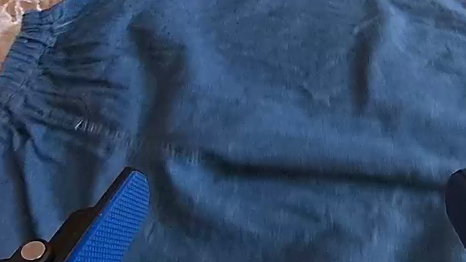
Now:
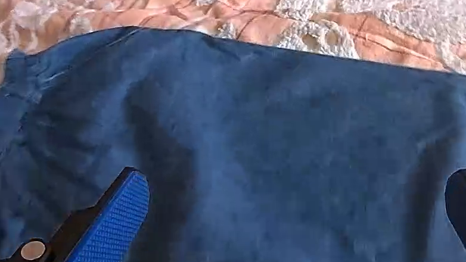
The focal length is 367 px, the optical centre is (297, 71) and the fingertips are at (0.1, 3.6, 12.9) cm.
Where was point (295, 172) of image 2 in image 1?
[262, 54]
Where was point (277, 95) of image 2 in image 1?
[244, 12]
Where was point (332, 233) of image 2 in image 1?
[294, 89]
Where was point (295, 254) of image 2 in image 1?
[267, 102]
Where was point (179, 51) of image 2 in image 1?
out of view
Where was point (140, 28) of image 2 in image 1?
out of view
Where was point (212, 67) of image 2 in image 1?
[193, 0]
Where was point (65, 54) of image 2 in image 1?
[74, 6]
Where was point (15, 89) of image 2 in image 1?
[32, 36]
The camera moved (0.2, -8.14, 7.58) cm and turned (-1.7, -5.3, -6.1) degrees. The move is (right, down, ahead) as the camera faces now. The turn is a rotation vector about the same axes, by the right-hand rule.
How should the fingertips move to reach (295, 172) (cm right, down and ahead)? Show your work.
In image 1: (262, 54)
Lens distortion: small
Without the rotation = (262, 54) rotated by (1.7, 5.3, 6.1) degrees = (299, 41)
Parallax in y = 41 - 172 = -131 px
Pixels from centre = 41 - 71 = -30 px
Depth = (focal length * move down - pixels from centre * move ahead) / parallax = (367 * (-8.14) - (-30) * 7.58) / (-131) = (-2987.38 - (-227.4)) / (-131) = -2759.98 / (-131) = 21.1 cm
Right of the camera ~ -0.1 cm
Down from the camera ~ 6.0 cm
From the fingertips = (right, down, depth) - fingertips = (-0.1, 6.0, 21.1) - (0.1, 3.6, 12.9) = (-0.2, 2.4, 8.2) cm
Would the fingertips close on that exact spot? no
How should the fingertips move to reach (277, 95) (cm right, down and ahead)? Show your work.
In image 1: (244, 12)
Lens distortion: small
Without the rotation = (244, 12) rotated by (1.7, 5.3, 6.1) degrees = (285, -2)
Parallax in y = -2 - 95 = -97 px
Pixels from centre = -2 - 71 = -73 px
Depth = (focal length * move down - pixels from centre * move ahead) / parallax = (367 * (-8.14) - (-73) * 7.58) / (-97) = (-2987.38 - (-553.34)) / (-97) = -2434.04 / (-97) = 25.1 cm
Right of the camera = (x - centre x) * depth / focal length = (277 - 297) * 25.1 / 367 = -1.4 cm
Down from the camera = (y - centre y) * depth / focal length = (95 - 71) * 25.1 / 367 = 1.6 cm
From the fingertips = (right, down, depth) - fingertips = (-1.4, 1.6, 25.1) - (0.1, 3.6, 12.9) = (-1.5, -2.0, 12.2) cm
Would the fingertips close on that exact spot? no
